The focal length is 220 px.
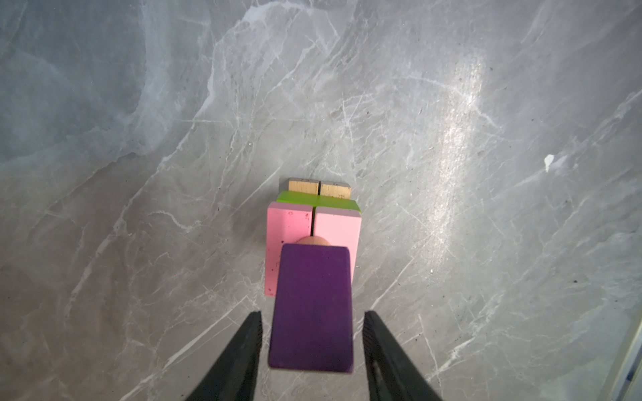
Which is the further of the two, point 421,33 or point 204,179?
point 204,179

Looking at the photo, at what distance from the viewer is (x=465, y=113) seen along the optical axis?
0.181 m

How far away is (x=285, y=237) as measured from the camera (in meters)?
0.146

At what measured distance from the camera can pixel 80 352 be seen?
25.0 cm

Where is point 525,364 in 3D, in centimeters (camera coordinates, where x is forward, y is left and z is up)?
(23.4, -22.1, -16.3)

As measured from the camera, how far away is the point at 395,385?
6.2cm

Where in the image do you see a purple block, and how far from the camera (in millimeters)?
(313, 305), 85 millimeters

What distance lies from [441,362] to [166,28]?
0.384 m

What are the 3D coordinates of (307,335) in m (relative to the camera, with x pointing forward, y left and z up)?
(0.080, 0.002, -0.046)

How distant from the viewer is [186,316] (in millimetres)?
234

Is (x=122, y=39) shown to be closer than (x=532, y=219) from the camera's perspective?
Yes

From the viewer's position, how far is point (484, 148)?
0.187 metres

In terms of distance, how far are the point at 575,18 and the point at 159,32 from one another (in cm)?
31.2

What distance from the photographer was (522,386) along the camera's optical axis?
24.0 cm

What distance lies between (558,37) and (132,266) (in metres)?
0.407

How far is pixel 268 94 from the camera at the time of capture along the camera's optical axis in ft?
0.600

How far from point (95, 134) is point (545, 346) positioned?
1.535 feet

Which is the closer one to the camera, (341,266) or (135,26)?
(341,266)
